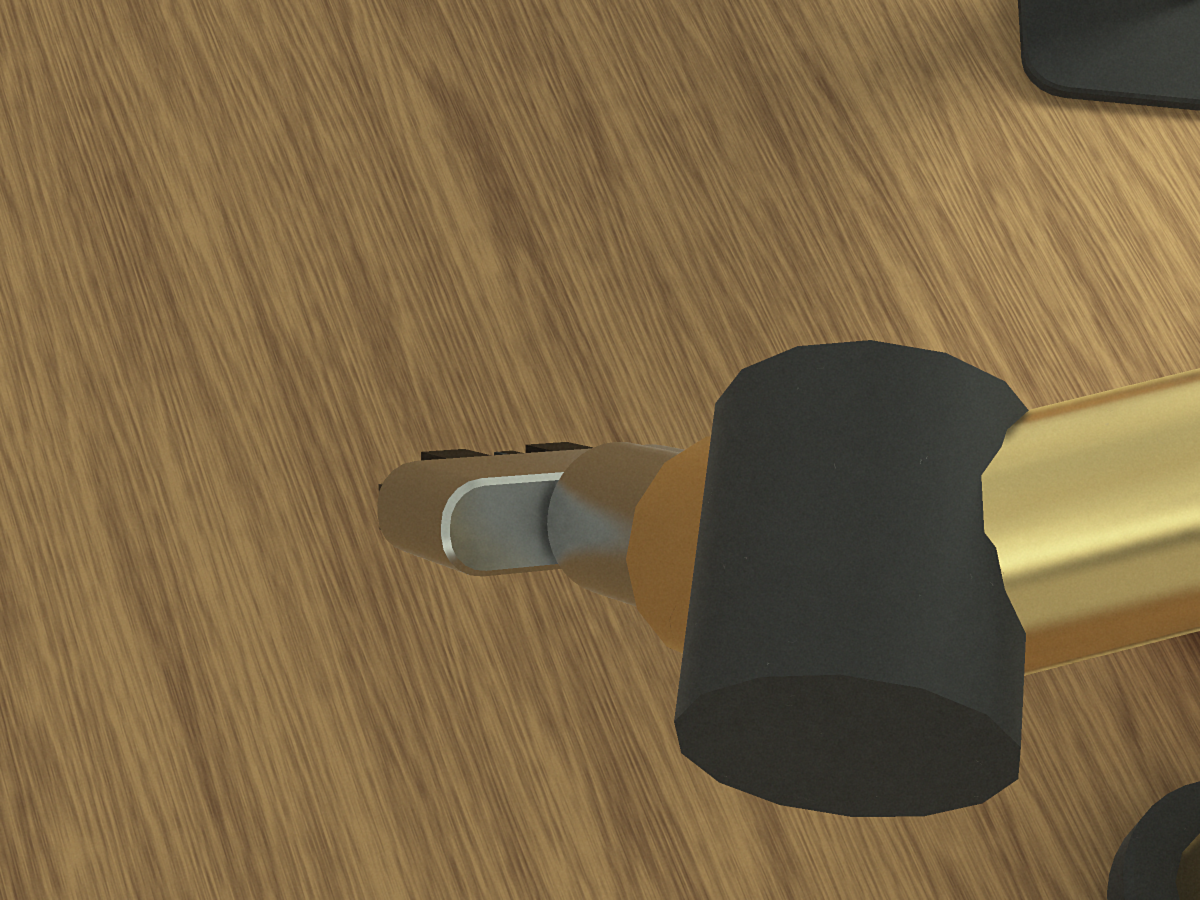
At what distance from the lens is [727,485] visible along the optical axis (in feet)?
1.98

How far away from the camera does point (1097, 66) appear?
4.495ft

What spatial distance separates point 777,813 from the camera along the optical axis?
3.693 feet

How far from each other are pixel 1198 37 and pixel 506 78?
16.70 inches

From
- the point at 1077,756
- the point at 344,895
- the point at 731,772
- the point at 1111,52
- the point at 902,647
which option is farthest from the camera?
the point at 1111,52

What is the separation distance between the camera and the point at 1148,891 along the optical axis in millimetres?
1086

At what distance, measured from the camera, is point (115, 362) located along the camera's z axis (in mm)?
1219

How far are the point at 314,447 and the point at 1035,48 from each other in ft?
1.66

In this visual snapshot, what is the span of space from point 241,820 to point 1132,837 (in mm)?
431

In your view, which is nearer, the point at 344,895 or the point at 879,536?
the point at 879,536

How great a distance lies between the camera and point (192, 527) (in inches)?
46.24

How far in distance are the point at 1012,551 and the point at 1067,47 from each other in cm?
85.4

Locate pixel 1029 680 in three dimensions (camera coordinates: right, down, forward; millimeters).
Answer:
(221, 119, 1174)

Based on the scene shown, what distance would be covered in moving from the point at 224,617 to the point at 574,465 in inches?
18.37

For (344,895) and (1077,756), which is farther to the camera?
(1077,756)

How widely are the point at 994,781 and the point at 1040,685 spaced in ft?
1.95

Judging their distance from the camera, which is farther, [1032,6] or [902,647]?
[1032,6]

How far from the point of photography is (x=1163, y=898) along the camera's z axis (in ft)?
3.56

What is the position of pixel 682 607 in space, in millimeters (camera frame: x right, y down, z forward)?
(23, 44, 637)

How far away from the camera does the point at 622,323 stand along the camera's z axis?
1.26 meters

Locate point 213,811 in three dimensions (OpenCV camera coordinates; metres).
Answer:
(-0.187, 0.175, 1.100)

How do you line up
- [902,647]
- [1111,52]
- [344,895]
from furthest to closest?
[1111,52], [344,895], [902,647]

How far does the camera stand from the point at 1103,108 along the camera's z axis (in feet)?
4.49
